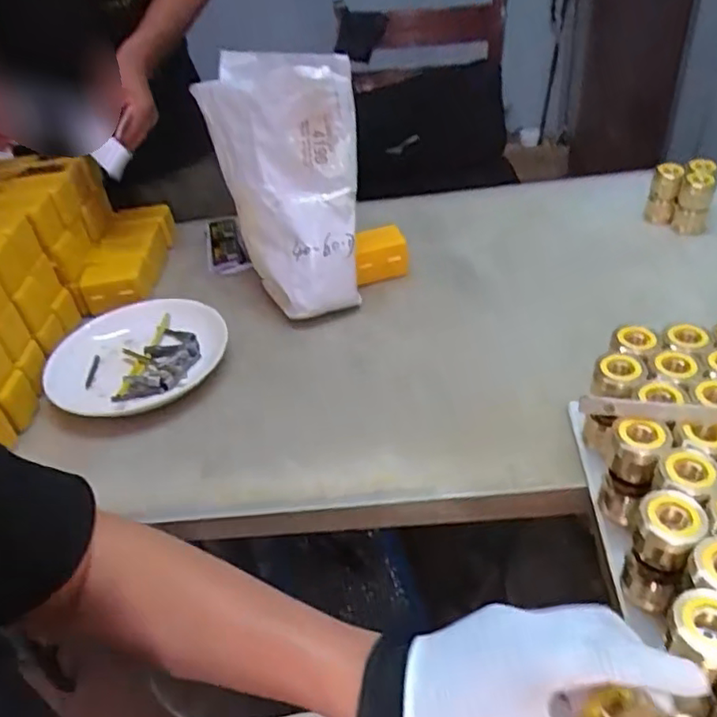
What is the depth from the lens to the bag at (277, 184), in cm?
73.5
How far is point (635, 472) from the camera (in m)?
0.466
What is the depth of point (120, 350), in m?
0.716
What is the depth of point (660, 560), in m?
0.412
